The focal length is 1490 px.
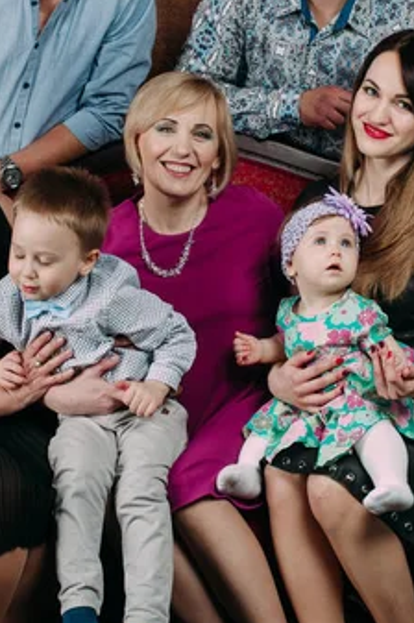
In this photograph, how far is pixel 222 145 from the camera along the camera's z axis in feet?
9.93

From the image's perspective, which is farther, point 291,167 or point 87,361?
point 291,167

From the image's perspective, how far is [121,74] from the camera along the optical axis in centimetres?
366

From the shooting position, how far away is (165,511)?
270 cm

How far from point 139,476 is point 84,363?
245 mm

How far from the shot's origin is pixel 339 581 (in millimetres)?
2765

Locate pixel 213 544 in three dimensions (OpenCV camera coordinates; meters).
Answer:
(0.01, 0.43, 2.77)

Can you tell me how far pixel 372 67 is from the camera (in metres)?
3.00

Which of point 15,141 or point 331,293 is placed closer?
point 331,293

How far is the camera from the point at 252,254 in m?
3.11

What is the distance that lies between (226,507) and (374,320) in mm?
450

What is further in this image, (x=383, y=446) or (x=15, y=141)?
(x=15, y=141)

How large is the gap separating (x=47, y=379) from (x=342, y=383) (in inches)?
21.8

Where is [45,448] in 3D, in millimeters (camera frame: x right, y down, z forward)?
(-308, 260, 2827)

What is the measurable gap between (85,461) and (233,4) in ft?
4.85

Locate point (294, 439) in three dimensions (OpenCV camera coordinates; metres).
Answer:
(0.16, 0.24, 2.79)

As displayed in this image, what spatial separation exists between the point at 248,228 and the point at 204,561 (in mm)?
732

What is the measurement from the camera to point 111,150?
3524 millimetres

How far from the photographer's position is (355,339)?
281 centimetres

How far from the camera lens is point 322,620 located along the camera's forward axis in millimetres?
2732

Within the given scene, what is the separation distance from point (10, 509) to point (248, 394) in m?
0.63
